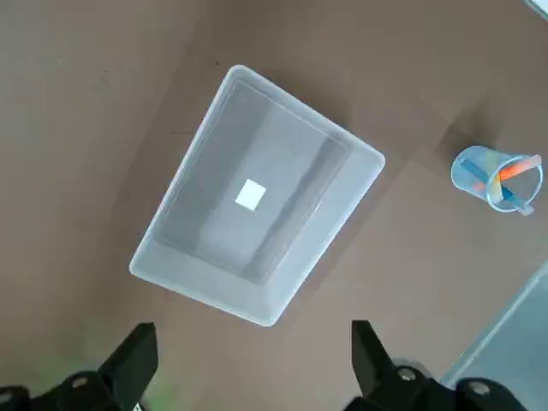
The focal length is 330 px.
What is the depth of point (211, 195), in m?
0.55
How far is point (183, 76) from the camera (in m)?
0.48
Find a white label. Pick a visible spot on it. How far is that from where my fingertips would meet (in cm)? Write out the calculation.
Where the fingertips would meet: pixel (256, 323), depth: about 15.6 cm
White label: pixel (252, 192), depth: about 55.4 cm
Ahead = object depth - fingertip depth = 55.4 - 15.6 = 39.8 cm
Right of the fingertips: about -3.0 cm
Down from the fingertips: about -7.9 cm
Distance = sqrt(ahead^2 + right^2 + down^2) = sqrt(39.8^2 + (-3.0)^2 + (-7.9)^2) = 40.7 cm
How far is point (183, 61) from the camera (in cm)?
47.0
